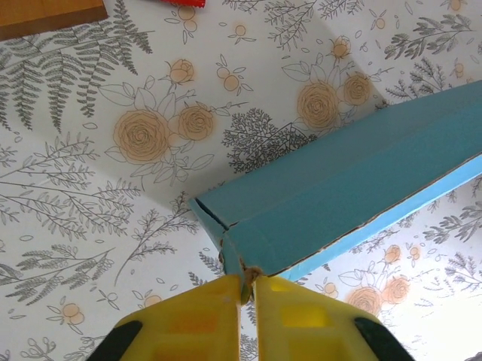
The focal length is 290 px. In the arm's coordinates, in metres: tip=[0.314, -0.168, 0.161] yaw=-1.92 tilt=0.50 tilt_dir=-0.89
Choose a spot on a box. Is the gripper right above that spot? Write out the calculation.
Box: at (339, 180)
Where the gripper would land: (234, 269)
Error right in the image ≈ 0.047 m
Error up in the image ≈ 0.033 m
Image right, in the arm's axes = (cos(yaw), sin(yaw)) = (cos(-1.92), sin(-1.92)) = (-0.342, -0.940)
Image up, in the arm's axes = (-sin(yaw), cos(yaw)) = (0.940, -0.342)
Move = error right · image right + error up · image up = 0.047 · (-0.342, -0.940) + 0.033 · (0.940, -0.342) = (0.015, -0.055) m
Target = tip + move = (0.314, -0.168) + (0.015, -0.055) = (0.329, -0.223) m
Distance to move = √(0.015² + (-0.055)²) = 0.057 m
Lined up (within 0.02 m)? 0.057 ≥ 0.02, so no
